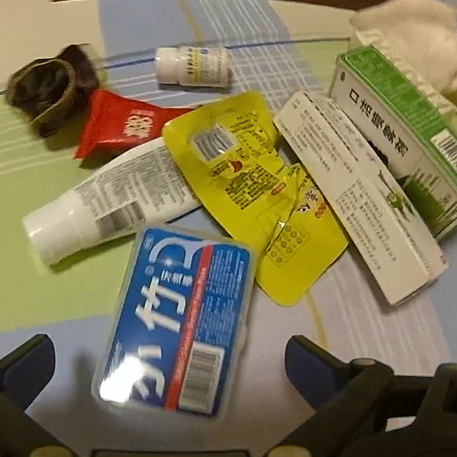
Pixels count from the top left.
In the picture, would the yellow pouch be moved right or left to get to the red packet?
Left.

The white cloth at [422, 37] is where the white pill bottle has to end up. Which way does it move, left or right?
Right.

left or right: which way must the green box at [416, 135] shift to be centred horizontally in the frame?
Left.

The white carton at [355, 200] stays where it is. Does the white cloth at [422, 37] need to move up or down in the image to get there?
Down.

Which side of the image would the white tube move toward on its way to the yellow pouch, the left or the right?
Right.

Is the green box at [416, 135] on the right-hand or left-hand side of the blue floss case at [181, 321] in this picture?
Right.

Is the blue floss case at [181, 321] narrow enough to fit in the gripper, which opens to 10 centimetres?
Yep.

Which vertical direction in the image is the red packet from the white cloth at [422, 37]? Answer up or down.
Down.

